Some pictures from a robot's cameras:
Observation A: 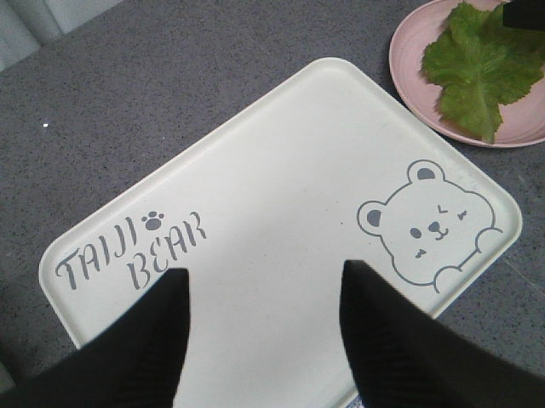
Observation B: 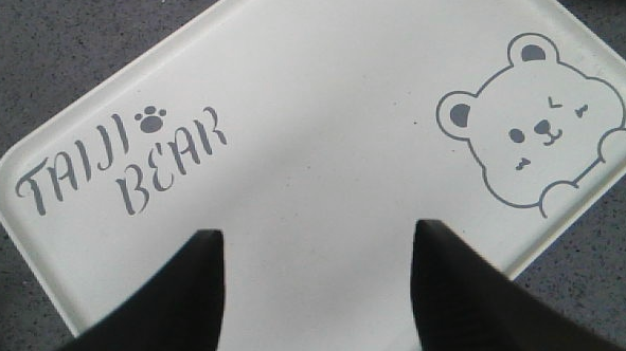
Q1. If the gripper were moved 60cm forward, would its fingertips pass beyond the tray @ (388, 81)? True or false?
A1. true

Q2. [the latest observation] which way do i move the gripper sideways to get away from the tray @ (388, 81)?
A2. left

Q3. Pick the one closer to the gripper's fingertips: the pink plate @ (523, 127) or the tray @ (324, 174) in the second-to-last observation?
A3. the tray

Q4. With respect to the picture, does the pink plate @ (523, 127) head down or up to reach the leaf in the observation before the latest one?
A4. up

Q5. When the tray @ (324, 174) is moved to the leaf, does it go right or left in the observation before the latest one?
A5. right

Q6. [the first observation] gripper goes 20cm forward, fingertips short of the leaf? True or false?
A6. true

